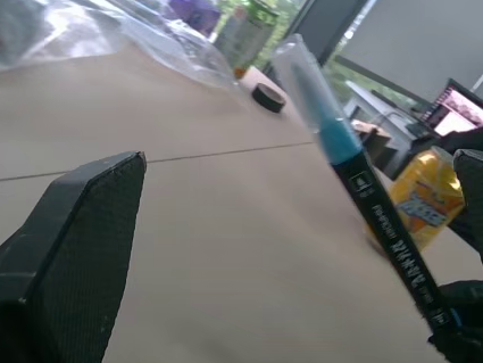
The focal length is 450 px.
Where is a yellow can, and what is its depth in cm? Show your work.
Position in the image: (425, 194)
Endpoints: (404, 172), (452, 219)
Size in the image = sqrt((452 - 404)^2 + (219 - 172)^2) = 67 px
Actual size: about 6.1 cm
Depth = focal length * actual size / size in the image = 450 * 6.1 / 67 = 41.0 cm
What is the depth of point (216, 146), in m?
0.42
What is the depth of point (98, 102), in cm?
36.7
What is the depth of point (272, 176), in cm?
43.3
